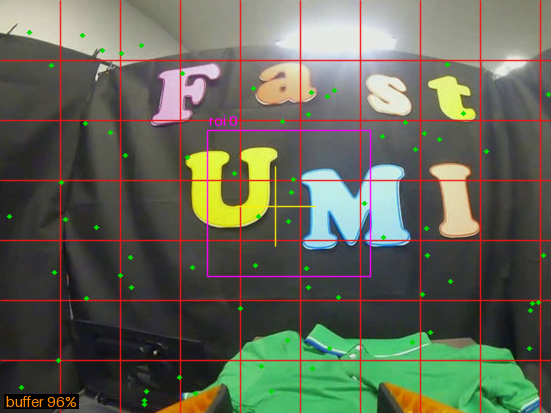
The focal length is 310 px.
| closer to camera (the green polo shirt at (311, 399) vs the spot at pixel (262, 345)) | green polo shirt at (311, 399) |
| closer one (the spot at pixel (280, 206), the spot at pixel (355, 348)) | spot at pixel (355, 348) |
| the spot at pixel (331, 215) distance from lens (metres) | 1.002 |
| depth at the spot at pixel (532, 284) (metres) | 0.687 |
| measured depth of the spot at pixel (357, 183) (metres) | 1.002 |
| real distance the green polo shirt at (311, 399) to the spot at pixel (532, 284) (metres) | 0.900 |
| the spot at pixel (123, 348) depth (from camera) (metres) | 0.471 |
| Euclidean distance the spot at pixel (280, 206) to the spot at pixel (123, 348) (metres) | 0.718 |
